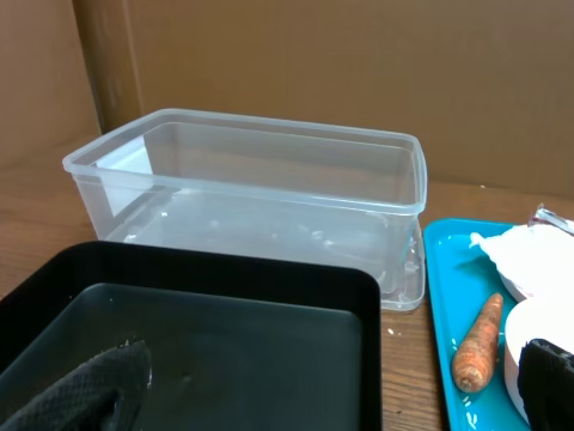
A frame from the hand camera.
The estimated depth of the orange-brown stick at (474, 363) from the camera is 26.9 cm.
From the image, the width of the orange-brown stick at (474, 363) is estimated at 2.3 cm.
